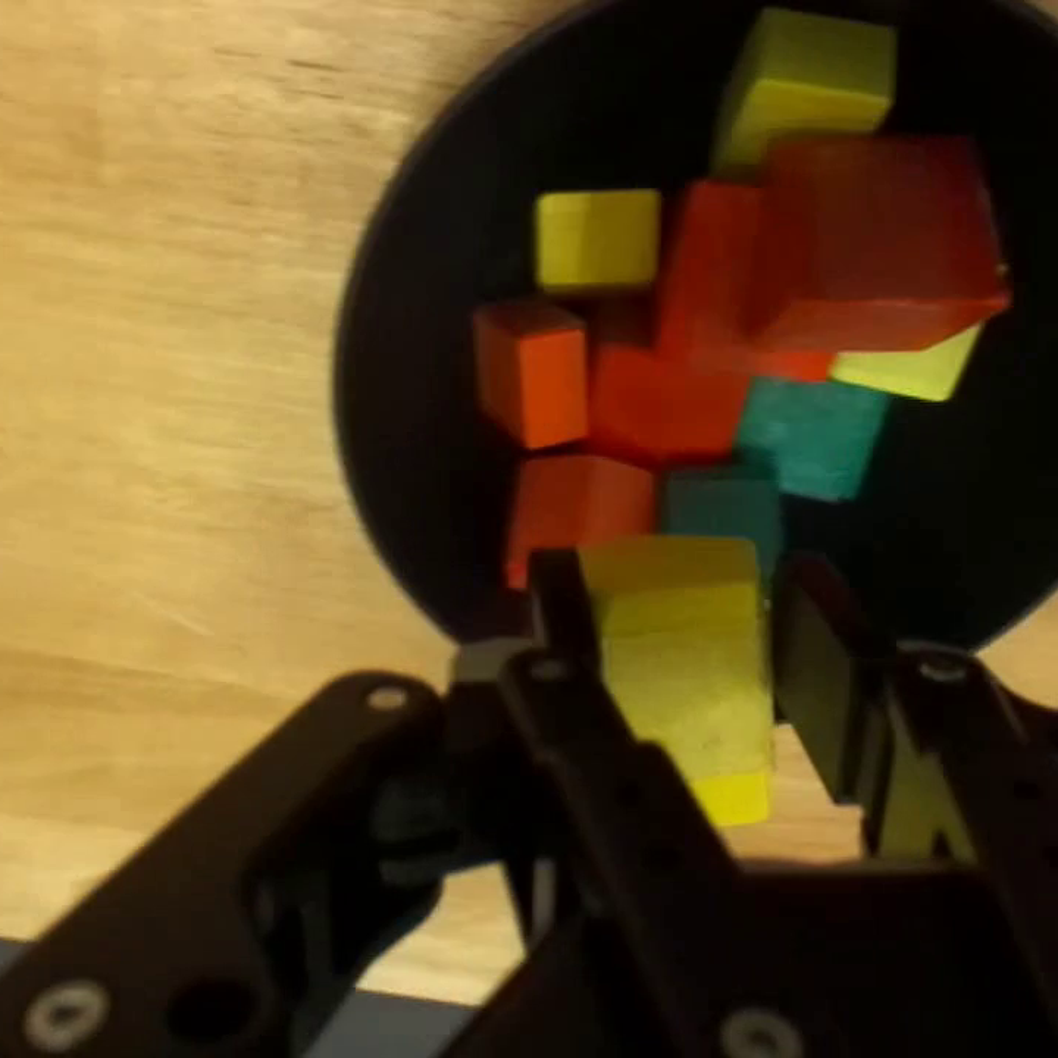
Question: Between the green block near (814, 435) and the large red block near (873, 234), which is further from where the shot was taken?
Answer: The green block sits farther back.

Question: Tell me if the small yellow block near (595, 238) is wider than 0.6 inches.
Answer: yes

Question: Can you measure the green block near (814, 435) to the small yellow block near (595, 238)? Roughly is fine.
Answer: That's roughly 3 inches.

